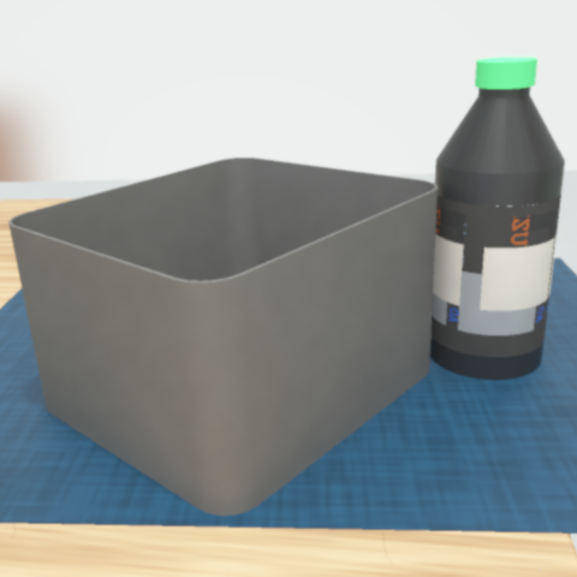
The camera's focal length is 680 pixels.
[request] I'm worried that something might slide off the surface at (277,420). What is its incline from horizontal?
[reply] Approx. 90 degrees.
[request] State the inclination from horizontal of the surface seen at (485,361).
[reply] Approx. 89 degrees.
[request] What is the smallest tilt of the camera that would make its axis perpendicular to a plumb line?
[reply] Approx. 23 degrees.
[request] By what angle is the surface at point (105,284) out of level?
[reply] Approx. 90 degrees.
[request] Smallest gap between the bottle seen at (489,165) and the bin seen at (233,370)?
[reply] Approx. 4 mm.
